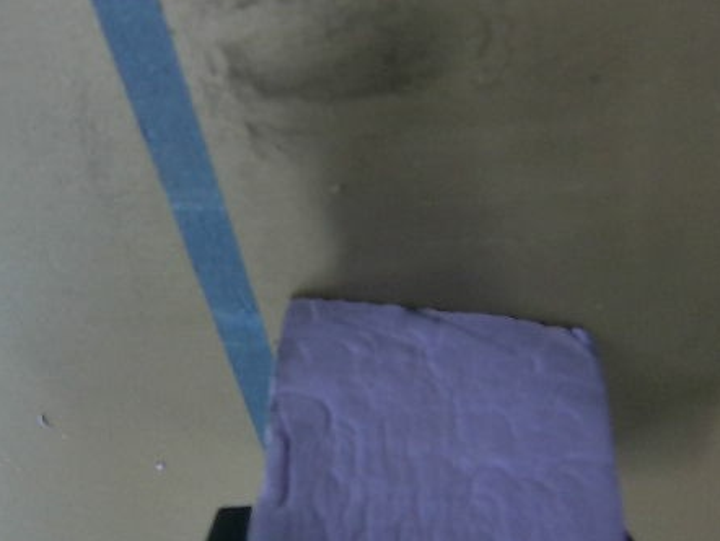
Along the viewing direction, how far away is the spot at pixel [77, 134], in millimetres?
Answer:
Roughly 124 mm from the viewpoint.
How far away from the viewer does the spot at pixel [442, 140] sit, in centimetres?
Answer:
Approximately 11.7 cm.
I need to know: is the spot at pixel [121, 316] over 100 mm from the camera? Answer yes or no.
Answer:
Yes.
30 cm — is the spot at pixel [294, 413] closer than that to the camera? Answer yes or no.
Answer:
Yes.
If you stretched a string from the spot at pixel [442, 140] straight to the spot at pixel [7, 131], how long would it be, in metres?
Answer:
0.072 m or so.
